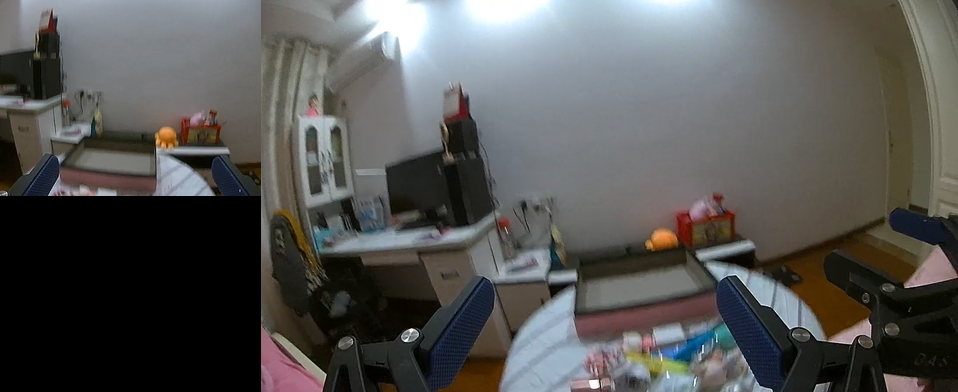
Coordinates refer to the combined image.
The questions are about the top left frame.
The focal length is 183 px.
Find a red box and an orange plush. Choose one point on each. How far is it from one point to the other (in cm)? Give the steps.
Red box: pixel (200, 131), depth: about 143.2 cm
Orange plush: pixel (166, 136), depth: about 138.4 cm
Gap across the image: about 29.9 cm
Depth gap = 143.2 - 138.4 = 4.8 cm
Straight-line distance = sqrt(gap across the image^2 + depth gap^2) = sqrt(29.9^2 + 4.8^2) = 30.3 cm
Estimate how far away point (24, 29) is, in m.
1.609
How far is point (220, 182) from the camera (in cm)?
10.2
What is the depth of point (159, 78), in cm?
159.1
